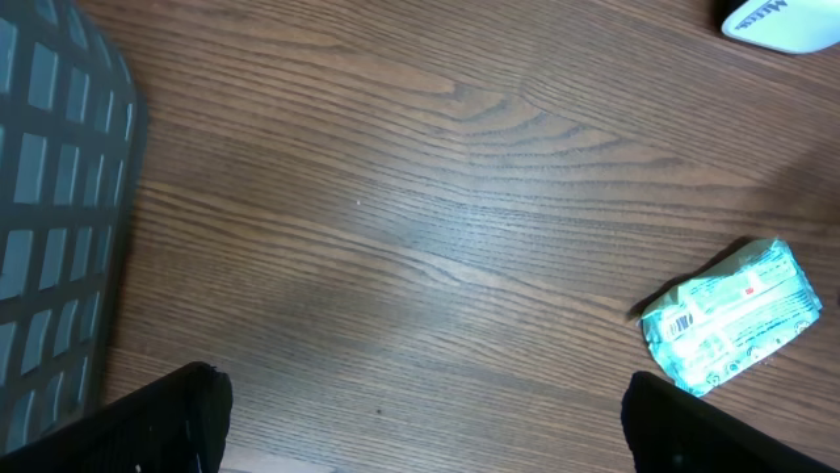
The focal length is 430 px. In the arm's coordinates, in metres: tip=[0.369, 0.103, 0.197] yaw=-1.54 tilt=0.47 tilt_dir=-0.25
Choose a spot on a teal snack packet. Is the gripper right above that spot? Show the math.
Teal snack packet: at (727, 315)
Spot straight below the gripper: (379, 285)
Gap right in the image ≈ 0.260 m
Gap up in the image ≈ -0.024 m
Image right, in the arm's axes = (cos(yaw), sin(yaw)) = (cos(-1.54), sin(-1.54)) = (0.031, -1.000)
Image up, in the arm's axes = (-sin(yaw), cos(yaw)) = (1.000, 0.031)
Move = gap right × image right + gap up × image up = 0.260 × (0.031, -1.000) + (-0.024) × (1.000, 0.031) = (-0.016, -0.261) m
Target = tip + move = (0.369, 0.103) + (-0.016, -0.261) = (0.353, -0.158) m
Distance to move = √((-0.016)² + (-0.261)²) = 0.261 m
Lined up (within 0.02 m)? 0.261 ≥ 0.02, so no
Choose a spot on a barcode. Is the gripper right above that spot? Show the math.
Barcode: at (680, 323)
Spot straight below the gripper: (379, 285)
Gap right in the image ≈ 0.226 m
Gap up in the image ≈ -0.031 m
Image right, in the arm's axes = (cos(yaw), sin(yaw)) = (cos(-1.54), sin(-1.54)) = (0.031, -1.000)
Image up, in the arm's axes = (-sin(yaw), cos(yaw)) = (1.000, 0.031)
Move = gap right × image right + gap up × image up = 0.226 × (0.031, -1.000) + (-0.031) × (1.000, 0.031) = (-0.024, -0.227) m
Target = tip + move = (0.369, 0.103) + (-0.024, -0.227) = (0.345, -0.124) m
Distance to move = √((-0.024)² + (-0.227)²) = 0.228 m
Lined up (within 0.02 m)? 0.228 ≥ 0.02, so no
